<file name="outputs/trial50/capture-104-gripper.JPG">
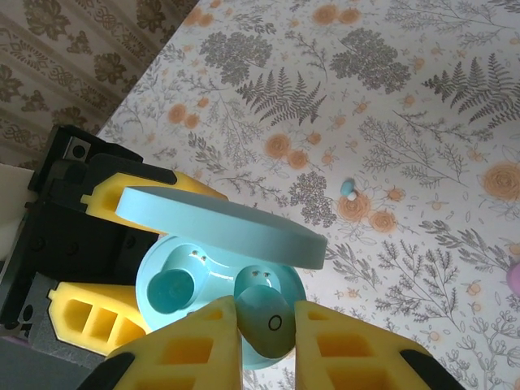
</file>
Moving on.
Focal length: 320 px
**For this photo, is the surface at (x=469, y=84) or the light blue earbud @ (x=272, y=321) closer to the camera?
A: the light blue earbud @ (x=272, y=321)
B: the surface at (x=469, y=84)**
A

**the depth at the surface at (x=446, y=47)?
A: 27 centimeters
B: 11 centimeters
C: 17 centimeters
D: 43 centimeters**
D

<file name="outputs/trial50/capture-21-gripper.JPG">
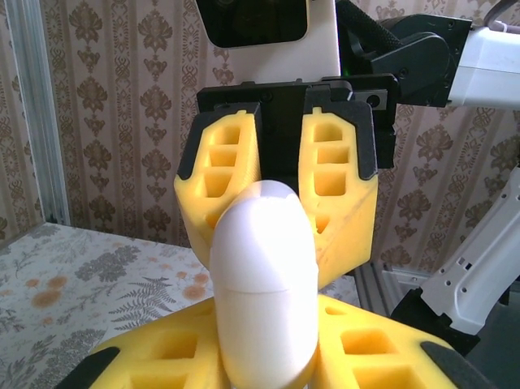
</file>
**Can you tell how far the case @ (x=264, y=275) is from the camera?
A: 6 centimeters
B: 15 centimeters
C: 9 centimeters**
A

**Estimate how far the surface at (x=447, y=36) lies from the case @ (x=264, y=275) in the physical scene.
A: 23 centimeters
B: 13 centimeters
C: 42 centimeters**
A

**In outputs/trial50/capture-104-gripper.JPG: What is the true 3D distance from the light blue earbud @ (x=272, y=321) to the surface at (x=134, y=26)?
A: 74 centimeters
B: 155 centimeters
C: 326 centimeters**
A

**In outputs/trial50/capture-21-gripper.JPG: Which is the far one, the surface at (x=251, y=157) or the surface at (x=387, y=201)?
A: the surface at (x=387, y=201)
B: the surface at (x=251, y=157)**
A

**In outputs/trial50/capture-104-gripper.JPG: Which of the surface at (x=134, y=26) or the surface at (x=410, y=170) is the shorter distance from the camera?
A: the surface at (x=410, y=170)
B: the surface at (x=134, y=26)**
A

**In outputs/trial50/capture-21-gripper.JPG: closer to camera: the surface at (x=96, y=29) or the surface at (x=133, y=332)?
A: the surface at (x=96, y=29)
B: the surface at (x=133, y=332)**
B

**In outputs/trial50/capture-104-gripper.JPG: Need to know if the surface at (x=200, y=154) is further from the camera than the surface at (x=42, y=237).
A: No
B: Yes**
B

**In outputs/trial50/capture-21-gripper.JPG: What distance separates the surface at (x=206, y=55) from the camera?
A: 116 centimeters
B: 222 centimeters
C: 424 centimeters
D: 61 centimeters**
D

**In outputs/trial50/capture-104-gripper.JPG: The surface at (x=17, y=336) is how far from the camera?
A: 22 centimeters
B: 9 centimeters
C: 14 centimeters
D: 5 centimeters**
C

